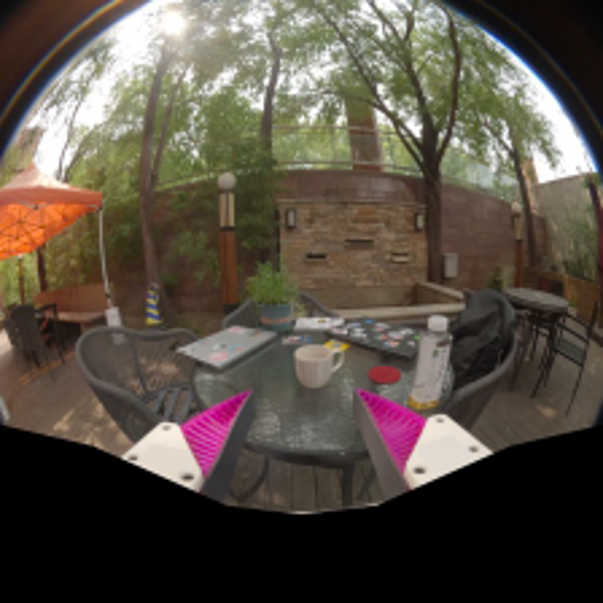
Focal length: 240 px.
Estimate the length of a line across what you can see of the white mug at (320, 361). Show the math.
True span: about 9.9 cm
Edge pixels: (320, 345), (320, 386)
Span in pixels = 386 - 345 = 41 px
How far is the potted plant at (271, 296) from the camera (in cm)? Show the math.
True span: about 17.4 cm
Edge pixels: (251, 296), (294, 296)
Span in pixels = 294 - 251 = 43 px
Distance from the camera = focal length * true span / span in pixels = 240 * 17.4 / 43 = 97.1 cm
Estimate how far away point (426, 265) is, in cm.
357.6
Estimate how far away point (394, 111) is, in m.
2.953
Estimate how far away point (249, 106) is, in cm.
269.3
